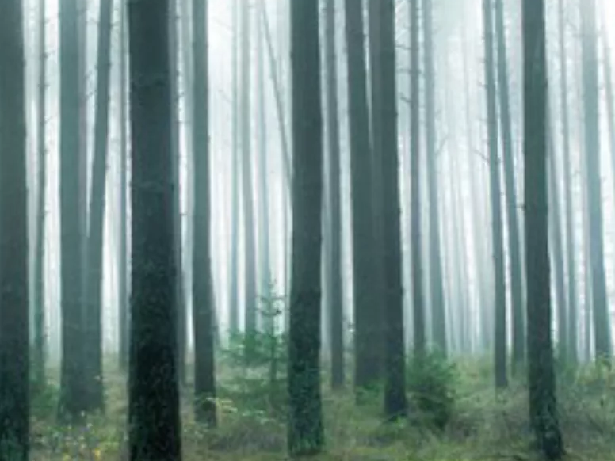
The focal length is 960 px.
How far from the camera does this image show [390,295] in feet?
47.7

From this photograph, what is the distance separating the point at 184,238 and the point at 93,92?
1830cm

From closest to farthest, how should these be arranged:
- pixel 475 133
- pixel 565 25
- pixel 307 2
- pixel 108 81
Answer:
pixel 307 2 → pixel 108 81 → pixel 565 25 → pixel 475 133

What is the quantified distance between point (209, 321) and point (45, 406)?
3131 millimetres

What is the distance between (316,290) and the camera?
38.4 feet

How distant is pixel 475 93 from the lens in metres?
45.0

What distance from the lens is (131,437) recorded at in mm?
7500

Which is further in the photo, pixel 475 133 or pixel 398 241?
pixel 475 133

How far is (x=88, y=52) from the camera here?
3781cm

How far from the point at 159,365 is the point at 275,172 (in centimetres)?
4632

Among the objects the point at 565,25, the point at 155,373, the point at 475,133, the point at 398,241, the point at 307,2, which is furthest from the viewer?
the point at 475,133

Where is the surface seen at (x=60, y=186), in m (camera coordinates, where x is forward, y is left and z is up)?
(15.27, 3.96, 0.70)

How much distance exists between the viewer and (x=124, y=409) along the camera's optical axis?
16050 millimetres

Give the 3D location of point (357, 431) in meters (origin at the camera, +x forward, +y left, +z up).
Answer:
(13.31, -0.69, -2.78)

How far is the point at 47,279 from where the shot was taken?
57.1 m

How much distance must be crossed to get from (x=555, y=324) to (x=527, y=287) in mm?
34121

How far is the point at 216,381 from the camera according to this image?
68.4ft

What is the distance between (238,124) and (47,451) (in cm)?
2623

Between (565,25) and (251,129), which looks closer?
(565,25)

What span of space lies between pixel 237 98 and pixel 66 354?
23.1m

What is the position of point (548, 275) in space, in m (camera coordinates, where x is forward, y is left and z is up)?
(11.64, -2.85, -0.54)

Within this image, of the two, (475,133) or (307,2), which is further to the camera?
(475,133)

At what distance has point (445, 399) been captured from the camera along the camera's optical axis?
573 inches
